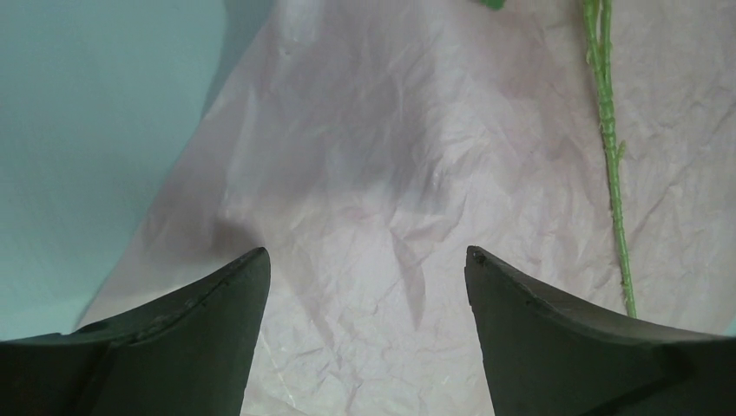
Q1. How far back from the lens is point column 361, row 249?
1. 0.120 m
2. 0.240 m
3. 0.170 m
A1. 3

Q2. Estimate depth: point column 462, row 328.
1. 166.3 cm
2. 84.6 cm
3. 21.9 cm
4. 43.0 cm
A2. 3

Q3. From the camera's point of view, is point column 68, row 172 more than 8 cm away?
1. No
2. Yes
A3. 2

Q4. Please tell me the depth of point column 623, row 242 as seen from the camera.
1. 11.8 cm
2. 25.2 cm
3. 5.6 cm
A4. 2

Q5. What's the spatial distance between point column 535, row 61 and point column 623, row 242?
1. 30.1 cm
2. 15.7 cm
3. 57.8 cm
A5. 2

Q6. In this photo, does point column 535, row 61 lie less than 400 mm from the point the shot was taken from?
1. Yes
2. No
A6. 1

